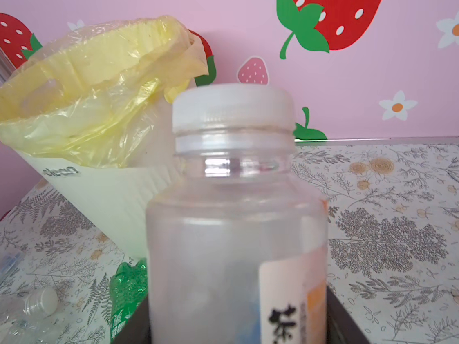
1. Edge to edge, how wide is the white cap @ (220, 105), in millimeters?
Roughly 11 millimeters
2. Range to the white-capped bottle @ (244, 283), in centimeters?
Roughly 6.5 centimeters
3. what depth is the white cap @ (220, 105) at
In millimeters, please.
Roughly 76 millimeters
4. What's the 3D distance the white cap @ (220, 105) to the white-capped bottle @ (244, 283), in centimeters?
Roughly 4.3 centimeters
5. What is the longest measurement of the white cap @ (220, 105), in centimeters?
Roughly 3.6 centimeters
